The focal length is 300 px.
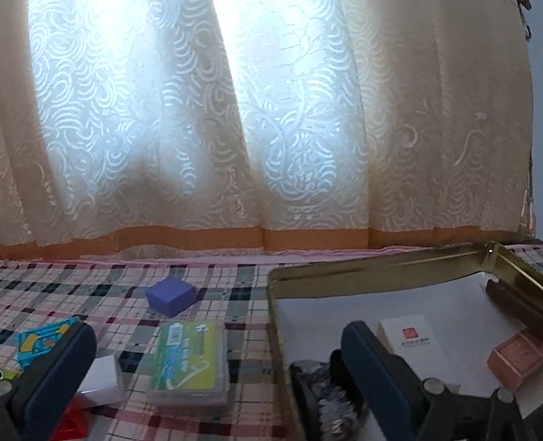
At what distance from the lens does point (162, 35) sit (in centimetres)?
27.3

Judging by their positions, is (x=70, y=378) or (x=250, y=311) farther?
(x=250, y=311)

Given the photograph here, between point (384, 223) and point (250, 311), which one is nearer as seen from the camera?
point (250, 311)

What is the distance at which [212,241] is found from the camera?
0.382 m

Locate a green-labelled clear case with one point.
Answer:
[189, 361]

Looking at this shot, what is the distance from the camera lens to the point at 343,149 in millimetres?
331

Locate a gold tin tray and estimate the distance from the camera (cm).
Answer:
(371, 277), 27.3 cm

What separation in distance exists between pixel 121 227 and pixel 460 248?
0.443 metres

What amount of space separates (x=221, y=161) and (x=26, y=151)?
0.916 ft

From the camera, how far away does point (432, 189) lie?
35.9cm

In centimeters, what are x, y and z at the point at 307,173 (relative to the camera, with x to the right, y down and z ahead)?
(4.2, -5.5, 34.4)

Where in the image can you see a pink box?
(522, 352)

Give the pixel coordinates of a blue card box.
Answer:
(44,336)

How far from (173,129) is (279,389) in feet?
0.956

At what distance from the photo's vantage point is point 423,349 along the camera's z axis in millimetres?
175

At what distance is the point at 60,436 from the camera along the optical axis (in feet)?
0.382

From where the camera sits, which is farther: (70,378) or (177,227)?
(177,227)

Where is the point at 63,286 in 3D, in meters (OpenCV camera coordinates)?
(-0.264, 0.083, 0.305)

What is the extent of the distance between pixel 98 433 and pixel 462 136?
488mm

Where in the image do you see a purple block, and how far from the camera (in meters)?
[172, 294], 0.270 meters

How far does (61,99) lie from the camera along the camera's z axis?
0.282 m

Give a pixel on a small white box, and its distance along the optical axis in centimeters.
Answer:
[102, 381], 15.8 centimeters

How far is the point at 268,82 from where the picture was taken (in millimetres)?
305
